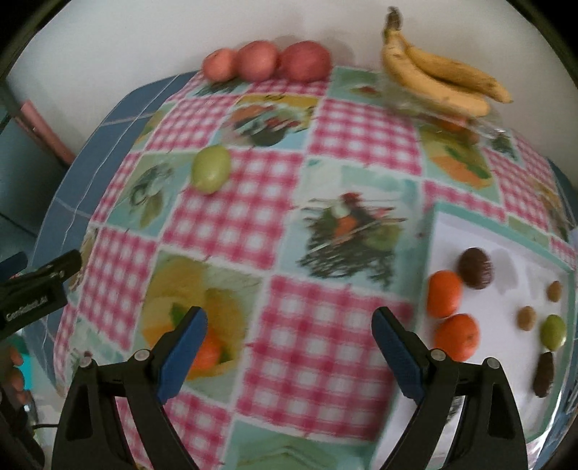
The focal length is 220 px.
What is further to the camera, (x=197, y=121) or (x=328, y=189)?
(x=197, y=121)

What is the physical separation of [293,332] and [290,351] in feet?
0.051

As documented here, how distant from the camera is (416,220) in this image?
0.177 metres

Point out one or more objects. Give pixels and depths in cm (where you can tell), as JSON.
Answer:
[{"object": "small green fruit", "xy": [553, 331]}, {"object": "dark brown fruit", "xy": [476, 268], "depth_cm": 12.8}, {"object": "white sheet", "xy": [505, 325]}]

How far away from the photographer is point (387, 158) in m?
0.196

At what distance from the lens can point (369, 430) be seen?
4.85 inches

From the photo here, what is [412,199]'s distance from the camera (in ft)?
0.596

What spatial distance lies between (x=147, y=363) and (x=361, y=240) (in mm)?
169

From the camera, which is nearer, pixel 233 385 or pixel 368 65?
pixel 233 385

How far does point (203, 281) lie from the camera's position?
0.593 feet

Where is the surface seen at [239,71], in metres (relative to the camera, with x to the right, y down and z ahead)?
(-0.077, -0.282, 0.264)

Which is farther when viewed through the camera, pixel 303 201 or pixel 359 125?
pixel 359 125

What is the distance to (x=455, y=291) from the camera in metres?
0.121

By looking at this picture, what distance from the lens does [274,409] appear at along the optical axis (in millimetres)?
139

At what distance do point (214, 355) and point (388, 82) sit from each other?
0.316m

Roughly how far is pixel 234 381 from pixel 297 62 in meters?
0.381

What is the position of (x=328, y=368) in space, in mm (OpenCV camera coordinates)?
(31, 90, 147)

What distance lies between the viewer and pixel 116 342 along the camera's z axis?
0.167 metres
